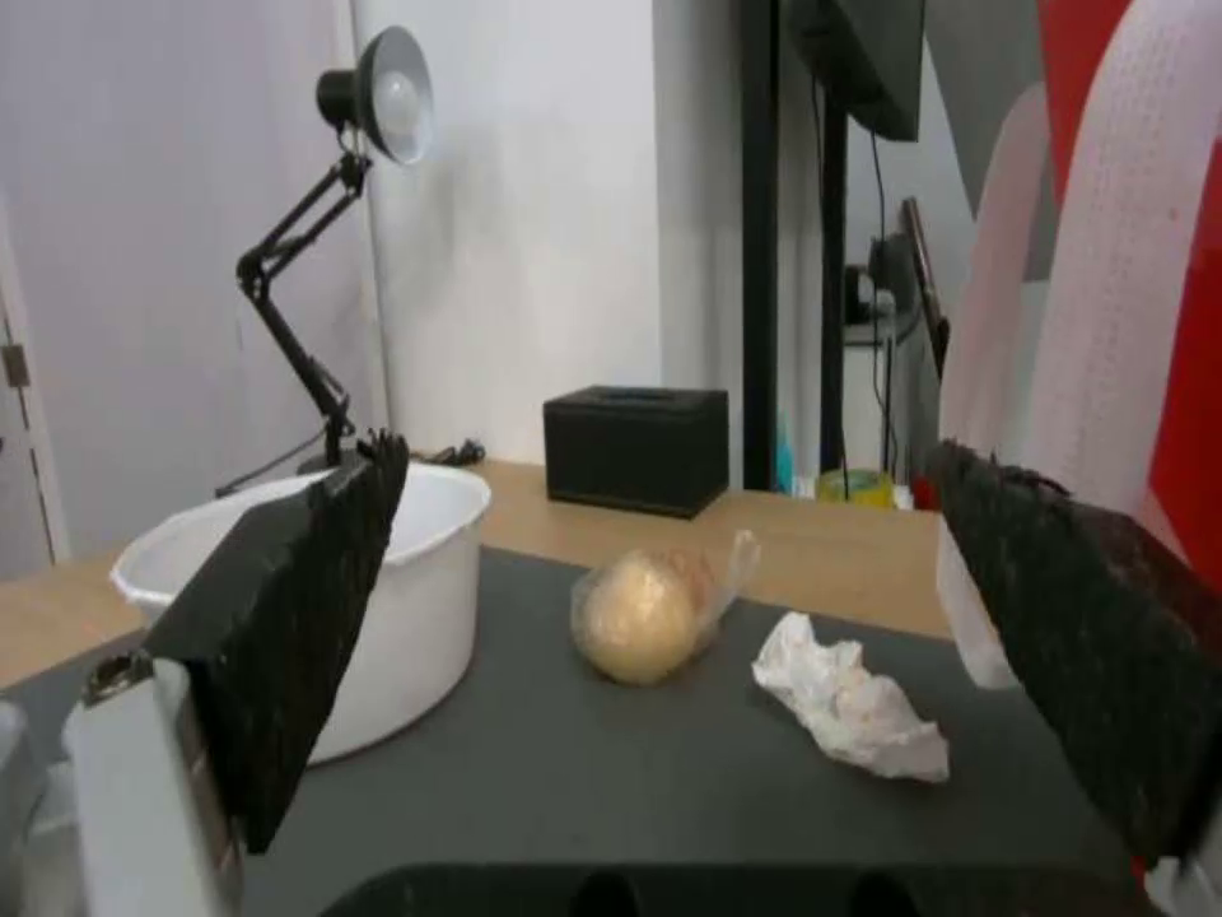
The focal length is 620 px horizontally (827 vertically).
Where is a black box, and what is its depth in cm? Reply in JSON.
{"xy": [647, 450], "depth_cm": 70.9}
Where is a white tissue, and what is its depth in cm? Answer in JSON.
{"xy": [859, 715], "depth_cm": 34.5}
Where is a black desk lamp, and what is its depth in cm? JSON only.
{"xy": [379, 99], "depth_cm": 75.9}
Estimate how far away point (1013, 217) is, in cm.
20.6
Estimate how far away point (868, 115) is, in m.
1.114
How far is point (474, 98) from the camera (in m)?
0.917
